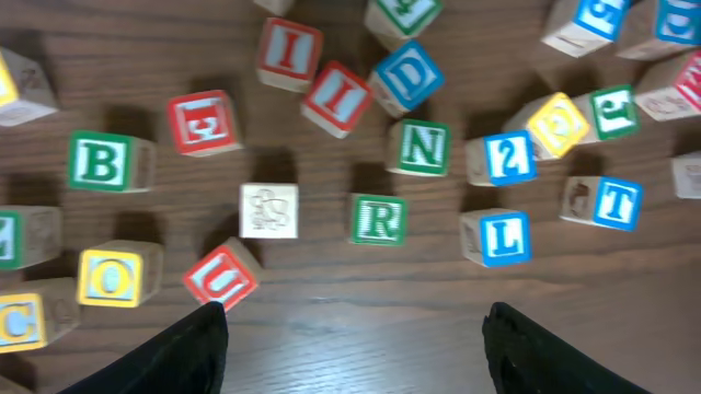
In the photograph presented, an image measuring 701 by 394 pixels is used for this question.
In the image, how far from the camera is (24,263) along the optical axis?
0.609ft

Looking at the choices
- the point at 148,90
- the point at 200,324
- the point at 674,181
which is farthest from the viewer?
the point at 674,181

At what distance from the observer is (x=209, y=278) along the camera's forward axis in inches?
7.64

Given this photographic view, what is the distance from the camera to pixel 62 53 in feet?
0.68

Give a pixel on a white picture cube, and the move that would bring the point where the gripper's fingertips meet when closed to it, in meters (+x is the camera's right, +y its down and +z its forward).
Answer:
(269, 210), offset (-0.045, -0.026, 0.101)

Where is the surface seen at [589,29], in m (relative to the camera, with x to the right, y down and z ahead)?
(0.144, -0.103, 0.215)

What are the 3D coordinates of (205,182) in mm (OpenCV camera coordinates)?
(-92, -9, 221)

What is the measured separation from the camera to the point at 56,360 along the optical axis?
214mm

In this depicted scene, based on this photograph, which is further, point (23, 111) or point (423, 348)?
point (423, 348)

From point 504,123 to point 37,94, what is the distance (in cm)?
28.1

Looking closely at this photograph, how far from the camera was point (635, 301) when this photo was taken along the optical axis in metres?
0.26

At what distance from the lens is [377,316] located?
238 millimetres

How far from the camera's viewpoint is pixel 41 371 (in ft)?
0.70

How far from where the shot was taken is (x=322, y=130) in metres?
0.23

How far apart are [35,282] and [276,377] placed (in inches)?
5.91

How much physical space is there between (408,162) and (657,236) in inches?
8.24

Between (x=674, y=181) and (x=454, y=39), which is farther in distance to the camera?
(x=674, y=181)

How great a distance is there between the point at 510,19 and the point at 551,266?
17.4cm
